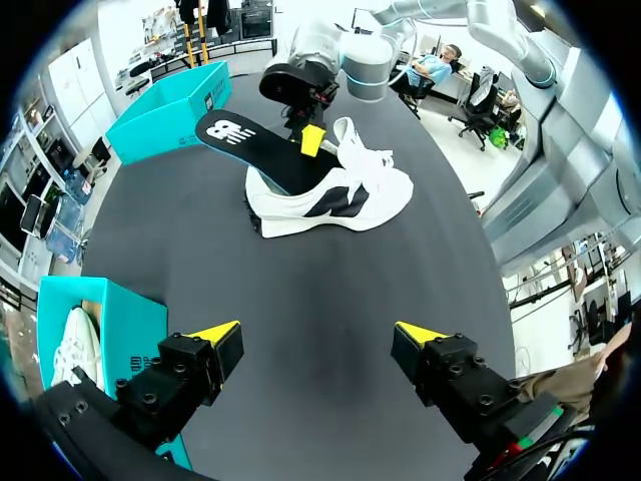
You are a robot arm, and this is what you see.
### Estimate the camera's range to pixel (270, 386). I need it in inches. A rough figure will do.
9

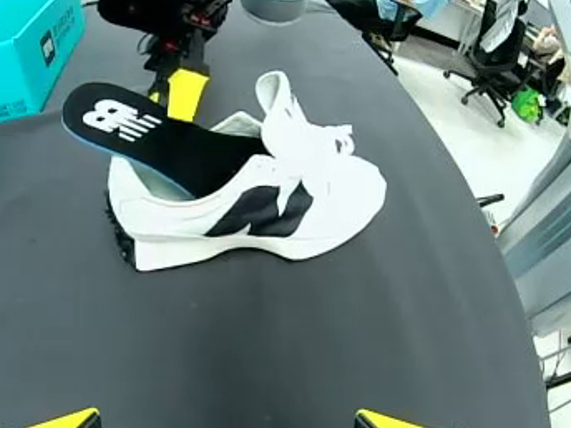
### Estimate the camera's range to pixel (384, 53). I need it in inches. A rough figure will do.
100

